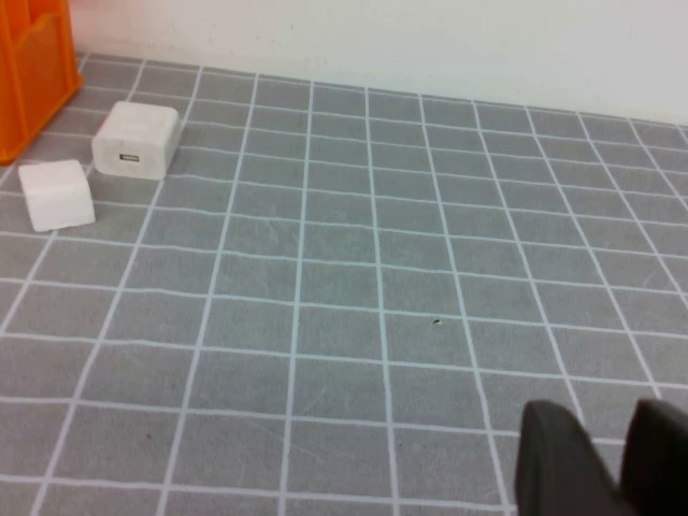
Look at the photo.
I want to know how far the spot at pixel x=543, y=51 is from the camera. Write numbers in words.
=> fifty-nine centimetres
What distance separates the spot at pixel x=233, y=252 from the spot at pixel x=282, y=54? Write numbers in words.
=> twenty-six centimetres
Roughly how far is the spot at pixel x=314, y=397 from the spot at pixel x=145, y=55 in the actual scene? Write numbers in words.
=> thirty-nine centimetres
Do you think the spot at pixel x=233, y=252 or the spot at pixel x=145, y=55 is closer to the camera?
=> the spot at pixel x=233, y=252
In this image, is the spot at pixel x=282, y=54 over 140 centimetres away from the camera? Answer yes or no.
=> no
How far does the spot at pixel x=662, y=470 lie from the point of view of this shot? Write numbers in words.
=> ten centimetres
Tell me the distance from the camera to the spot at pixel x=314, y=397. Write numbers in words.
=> thirty-four centimetres
